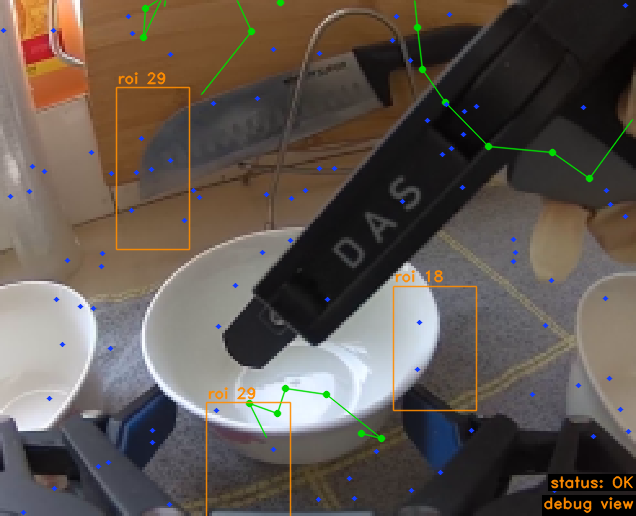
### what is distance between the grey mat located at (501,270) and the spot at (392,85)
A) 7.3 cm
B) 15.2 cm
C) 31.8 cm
B

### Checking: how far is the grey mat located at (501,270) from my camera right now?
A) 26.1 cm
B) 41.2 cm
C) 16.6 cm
A

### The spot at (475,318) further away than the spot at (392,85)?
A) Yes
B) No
B

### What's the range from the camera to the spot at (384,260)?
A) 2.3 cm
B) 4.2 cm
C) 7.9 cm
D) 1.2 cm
C

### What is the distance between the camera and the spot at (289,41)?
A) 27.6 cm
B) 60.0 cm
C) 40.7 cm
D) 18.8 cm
A

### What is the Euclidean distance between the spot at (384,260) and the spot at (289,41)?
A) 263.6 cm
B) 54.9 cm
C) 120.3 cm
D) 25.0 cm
D

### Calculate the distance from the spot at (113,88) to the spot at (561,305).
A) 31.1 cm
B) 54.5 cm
A

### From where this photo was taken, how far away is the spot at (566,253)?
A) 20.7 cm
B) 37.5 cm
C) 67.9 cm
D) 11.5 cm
D

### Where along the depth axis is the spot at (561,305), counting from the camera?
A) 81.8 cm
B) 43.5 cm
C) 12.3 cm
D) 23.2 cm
D

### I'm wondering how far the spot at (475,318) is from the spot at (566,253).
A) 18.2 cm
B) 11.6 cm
B

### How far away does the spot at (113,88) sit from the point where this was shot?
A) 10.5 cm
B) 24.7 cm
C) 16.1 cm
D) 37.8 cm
B

